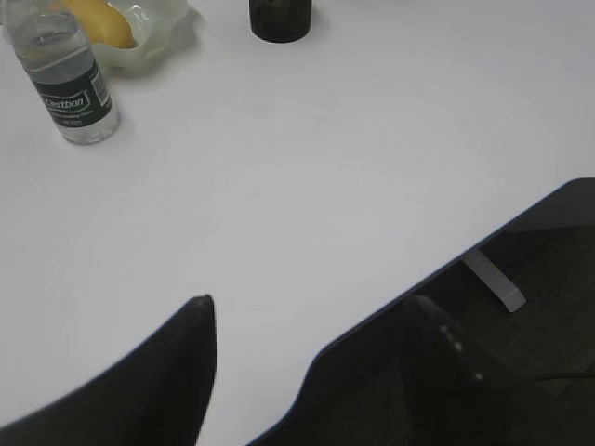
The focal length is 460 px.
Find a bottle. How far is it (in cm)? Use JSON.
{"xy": [48, 39], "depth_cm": 38.1}
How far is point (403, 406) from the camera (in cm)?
102.0
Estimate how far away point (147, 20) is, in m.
0.594
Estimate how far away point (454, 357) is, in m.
0.087
